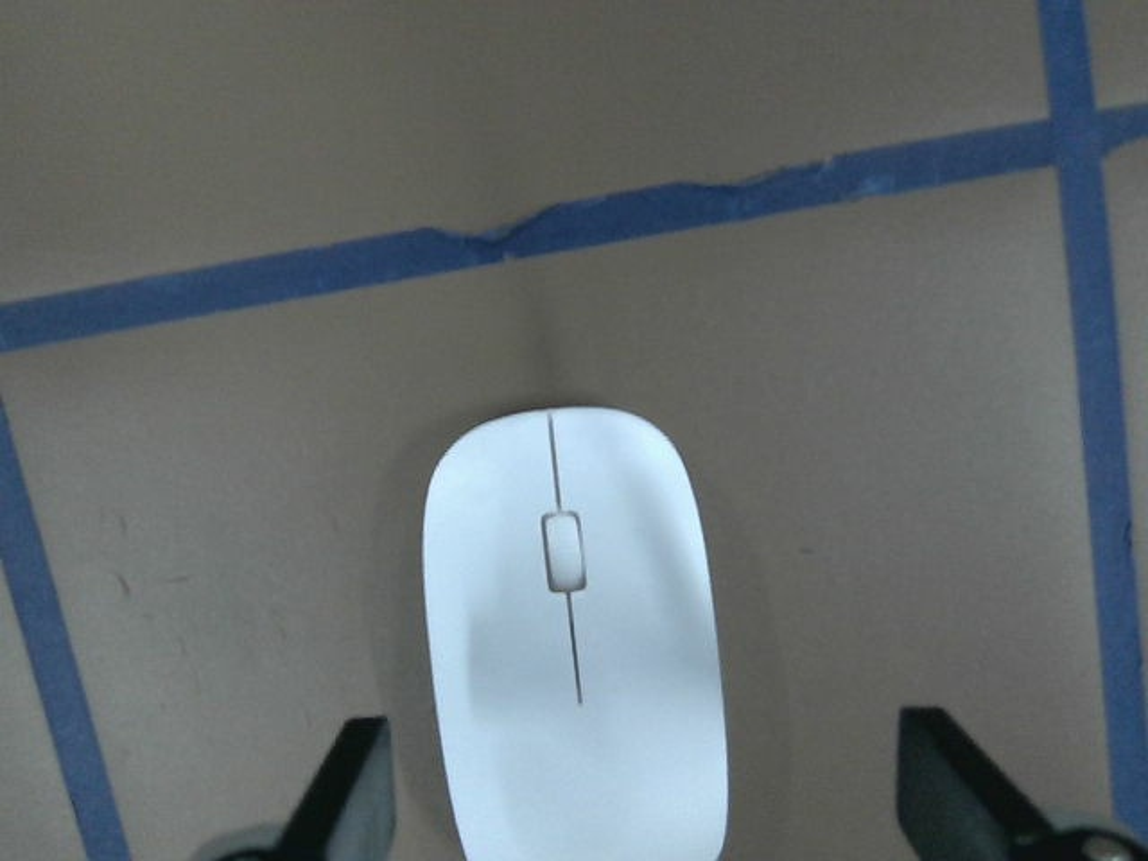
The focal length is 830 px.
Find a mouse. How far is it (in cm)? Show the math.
Position in the image: (571, 628)
Edges: (429, 652), (714, 626)
Size in the image = √((714 − 429)² + (652 − 626)²) = 286 px
Physical size ≈ 5.8 cm
Depth = focal length × physical size / size in the image = 830 × 5.8 / 286 = 16.8 cm
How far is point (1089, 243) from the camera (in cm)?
18.1
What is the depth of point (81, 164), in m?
0.172
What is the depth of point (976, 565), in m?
0.190
